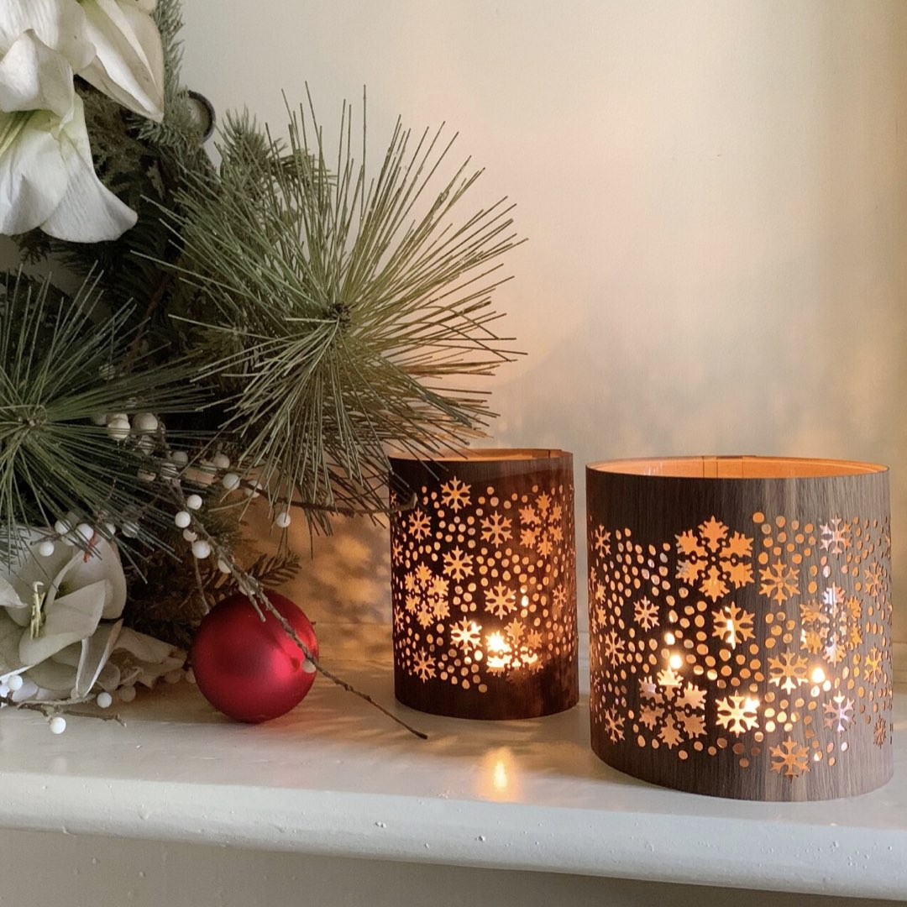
Tell me how far into the scene the small wooden candle lantern located at (x=741, y=623) sits, measured from the camera.

~53.6 centimeters

Tell me how far into the scene the candle holder rim located at (x=738, y=459) sits, measured from the camera.

~63.4 centimeters

Tell me how far into the scene the white flower petal located at (x=86, y=193) sits, measured from the camera.

~62.8 centimeters

Tell me how far into the scene the red christmas ornament located at (x=252, y=658) sits, measured from the camera.

~60.5 centimeters

Tell me how far into the scene the evergreen sprig located at (x=339, y=303) sits, measured from the camera.

~59.8 centimeters

Tell me how far into the scene the point at (x=87, y=368) sits, measured from the camera.

~61.5 centimeters

